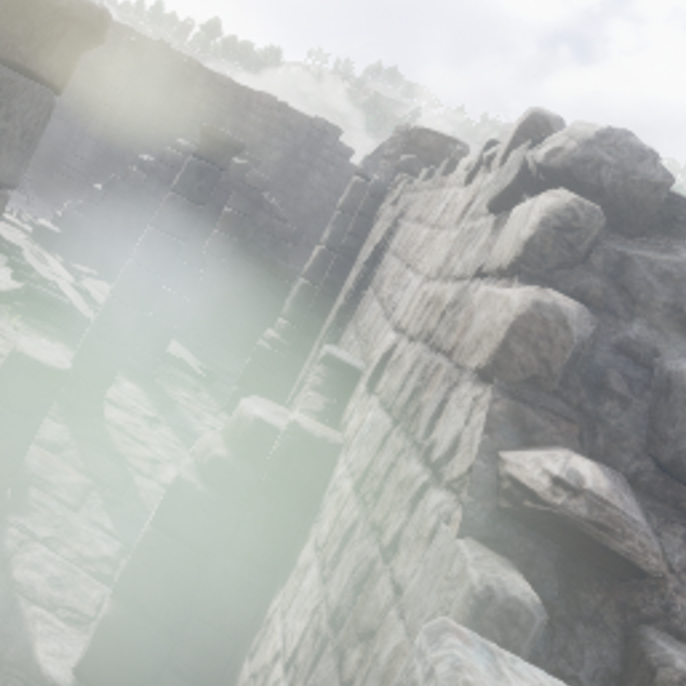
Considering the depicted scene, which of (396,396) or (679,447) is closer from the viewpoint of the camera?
(679,447)

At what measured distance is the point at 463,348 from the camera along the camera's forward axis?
3.97m

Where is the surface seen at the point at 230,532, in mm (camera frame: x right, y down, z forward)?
(-816, 1255, 6227)

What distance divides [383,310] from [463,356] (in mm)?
3977

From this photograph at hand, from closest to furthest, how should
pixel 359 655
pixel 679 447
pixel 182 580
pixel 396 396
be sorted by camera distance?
pixel 679 447, pixel 359 655, pixel 396 396, pixel 182 580

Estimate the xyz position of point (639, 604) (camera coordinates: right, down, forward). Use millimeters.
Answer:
(861, 758, 3161)

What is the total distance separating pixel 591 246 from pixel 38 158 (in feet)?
94.1

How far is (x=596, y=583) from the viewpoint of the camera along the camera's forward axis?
317 cm

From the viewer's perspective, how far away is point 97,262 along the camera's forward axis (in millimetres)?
20180

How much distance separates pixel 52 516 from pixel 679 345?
6140mm

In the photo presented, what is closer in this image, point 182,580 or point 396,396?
point 396,396

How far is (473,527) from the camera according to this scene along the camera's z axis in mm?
3157

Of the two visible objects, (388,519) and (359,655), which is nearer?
(359,655)

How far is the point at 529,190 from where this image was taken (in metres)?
4.42

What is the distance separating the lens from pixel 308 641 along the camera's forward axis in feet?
14.3

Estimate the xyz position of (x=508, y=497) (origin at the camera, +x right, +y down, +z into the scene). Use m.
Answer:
(0.49, 0.46, 3.13)

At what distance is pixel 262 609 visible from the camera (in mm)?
5827

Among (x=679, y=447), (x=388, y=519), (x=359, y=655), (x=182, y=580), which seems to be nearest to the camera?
(x=679, y=447)

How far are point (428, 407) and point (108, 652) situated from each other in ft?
11.4

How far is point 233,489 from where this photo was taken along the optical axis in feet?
20.4

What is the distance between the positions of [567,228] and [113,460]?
24.2 ft

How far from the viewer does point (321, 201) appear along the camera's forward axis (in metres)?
29.8

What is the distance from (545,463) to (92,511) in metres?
6.56
